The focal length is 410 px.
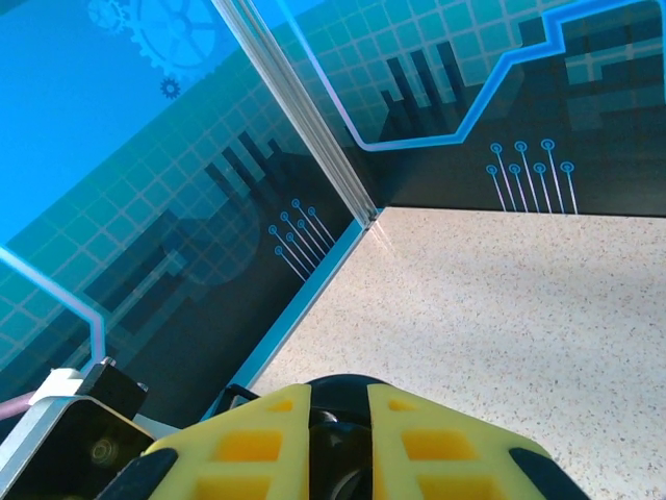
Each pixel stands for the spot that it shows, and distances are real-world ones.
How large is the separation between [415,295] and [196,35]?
0.54m

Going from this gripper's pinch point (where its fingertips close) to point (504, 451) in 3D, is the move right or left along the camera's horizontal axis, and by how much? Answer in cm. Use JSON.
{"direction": "right", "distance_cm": 2.5}

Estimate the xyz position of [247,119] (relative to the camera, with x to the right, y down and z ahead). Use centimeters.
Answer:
(-15.4, -23.8, 71.9)

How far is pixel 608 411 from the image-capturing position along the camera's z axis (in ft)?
1.34

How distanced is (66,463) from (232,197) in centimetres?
62.5

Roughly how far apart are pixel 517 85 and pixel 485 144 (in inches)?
4.26

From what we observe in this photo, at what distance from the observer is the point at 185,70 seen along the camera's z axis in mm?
639

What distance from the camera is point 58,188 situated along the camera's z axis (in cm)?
54.9

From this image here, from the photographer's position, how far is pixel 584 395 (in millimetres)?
431

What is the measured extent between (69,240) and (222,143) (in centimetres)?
27.9

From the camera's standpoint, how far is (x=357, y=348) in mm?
641

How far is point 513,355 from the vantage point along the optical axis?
0.50 meters

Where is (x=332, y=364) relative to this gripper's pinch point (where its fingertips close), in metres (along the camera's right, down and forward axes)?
(-0.005, 0.139, 0.552)

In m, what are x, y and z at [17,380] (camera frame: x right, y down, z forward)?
(-0.429, 0.171, 0.544)

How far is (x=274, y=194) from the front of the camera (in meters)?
0.78

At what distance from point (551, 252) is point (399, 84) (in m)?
0.34

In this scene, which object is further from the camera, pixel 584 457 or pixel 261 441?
pixel 584 457

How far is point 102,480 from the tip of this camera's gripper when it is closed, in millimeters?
96

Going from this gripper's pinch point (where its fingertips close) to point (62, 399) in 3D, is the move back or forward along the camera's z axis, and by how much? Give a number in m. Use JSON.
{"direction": "forward", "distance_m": 0.037}

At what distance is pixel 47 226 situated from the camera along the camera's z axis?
1.789 feet

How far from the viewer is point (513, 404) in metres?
0.46

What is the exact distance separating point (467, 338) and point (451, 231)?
226 millimetres

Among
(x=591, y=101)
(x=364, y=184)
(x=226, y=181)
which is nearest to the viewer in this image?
(x=591, y=101)

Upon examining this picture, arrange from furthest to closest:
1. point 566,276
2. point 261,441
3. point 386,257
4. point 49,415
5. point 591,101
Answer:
point 386,257 → point 566,276 → point 591,101 → point 49,415 → point 261,441

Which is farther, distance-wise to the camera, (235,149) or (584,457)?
(235,149)

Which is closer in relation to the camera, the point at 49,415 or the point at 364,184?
the point at 49,415

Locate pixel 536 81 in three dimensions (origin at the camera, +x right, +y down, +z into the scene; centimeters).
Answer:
(24.8, -21.2, 49.6)
